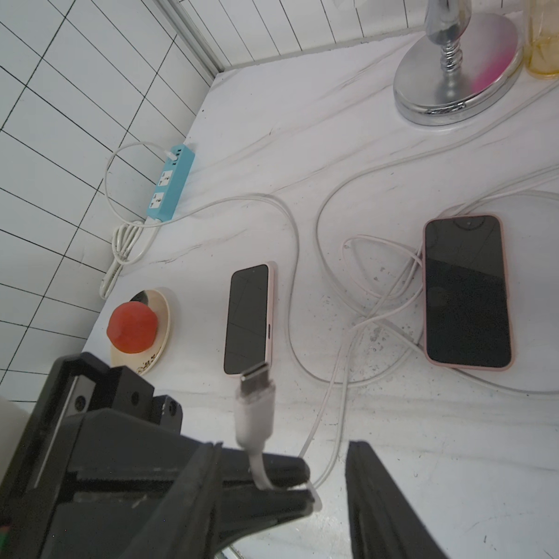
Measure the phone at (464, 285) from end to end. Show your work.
True span ≈ 14.9 cm
Endpoints: (460, 217), (470, 368)
Span in the image = √((470 − 460)² + (368 − 217)²) = 151 px
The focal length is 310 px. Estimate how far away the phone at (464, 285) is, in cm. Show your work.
Distance = focal length × true span / span in the image = 310 × 14.9 / 151 = 30.6 cm
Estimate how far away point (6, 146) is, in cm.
52.5
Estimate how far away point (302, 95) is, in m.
0.574
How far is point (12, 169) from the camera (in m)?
0.536
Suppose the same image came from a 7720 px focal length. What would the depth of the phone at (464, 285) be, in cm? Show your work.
Distance = focal length × true span / span in the image = 7720 × 14.9 / 151 = 761.8 cm
